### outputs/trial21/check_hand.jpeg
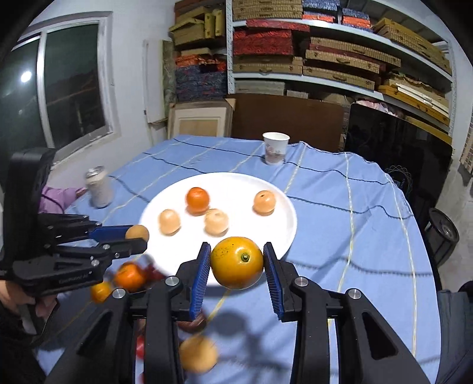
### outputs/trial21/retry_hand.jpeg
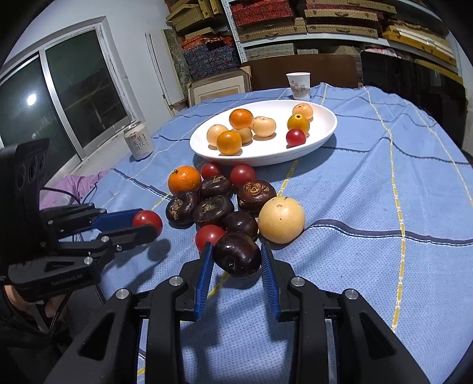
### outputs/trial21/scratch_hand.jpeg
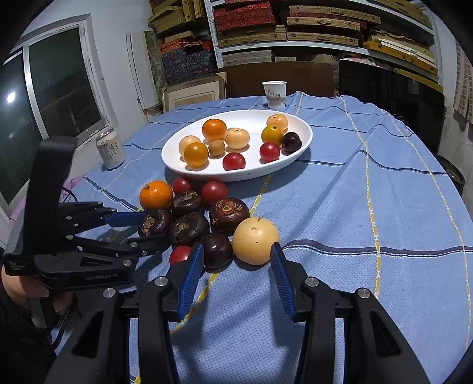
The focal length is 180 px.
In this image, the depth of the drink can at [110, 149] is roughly 339 millimeters.
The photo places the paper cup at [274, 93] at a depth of 455 millimeters.
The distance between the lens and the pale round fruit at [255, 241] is 141 millimeters.
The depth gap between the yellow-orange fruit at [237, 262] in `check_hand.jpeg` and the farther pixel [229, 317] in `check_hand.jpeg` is 84 millimeters.
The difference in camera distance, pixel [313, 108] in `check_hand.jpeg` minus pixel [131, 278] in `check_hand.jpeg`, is 889 millimeters.
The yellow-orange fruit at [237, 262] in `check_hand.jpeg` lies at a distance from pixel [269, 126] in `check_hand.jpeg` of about 1324 millimeters.
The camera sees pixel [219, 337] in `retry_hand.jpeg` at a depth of 105 millimeters.
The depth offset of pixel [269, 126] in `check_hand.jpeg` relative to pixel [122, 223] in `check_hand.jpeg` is 947 millimeters.
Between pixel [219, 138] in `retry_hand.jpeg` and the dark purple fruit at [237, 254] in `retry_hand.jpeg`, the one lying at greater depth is pixel [219, 138] in `retry_hand.jpeg`.
